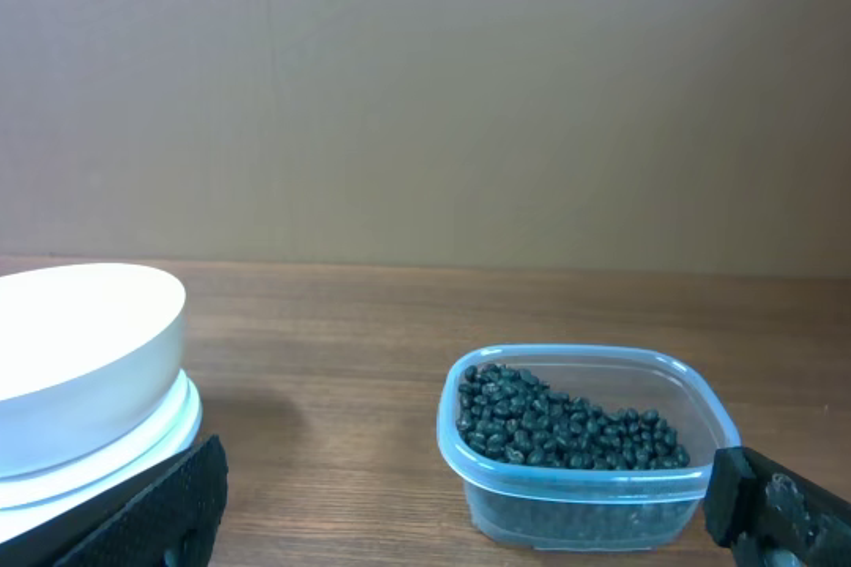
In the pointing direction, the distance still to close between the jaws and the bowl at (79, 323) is 245 millimetres.
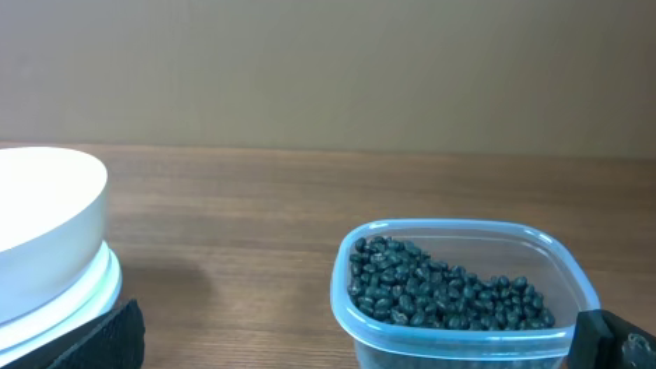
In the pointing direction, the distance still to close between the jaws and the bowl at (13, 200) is 245 millimetres.
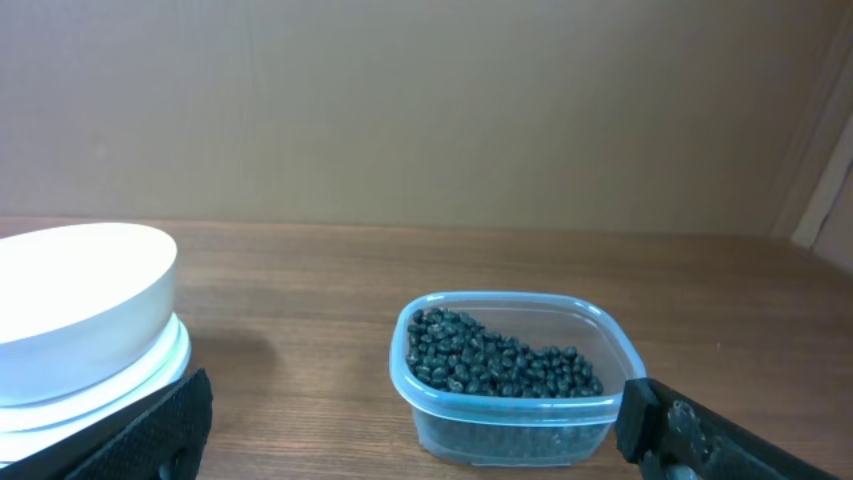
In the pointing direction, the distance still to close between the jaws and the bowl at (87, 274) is 245 millimetres.
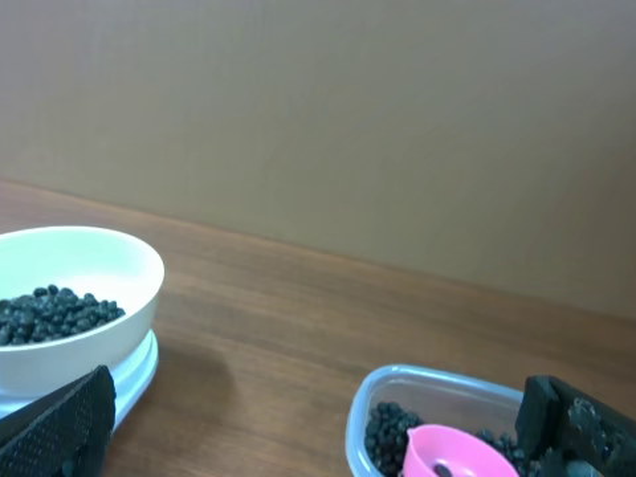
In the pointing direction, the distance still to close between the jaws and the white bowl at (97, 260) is 282 millimetres.
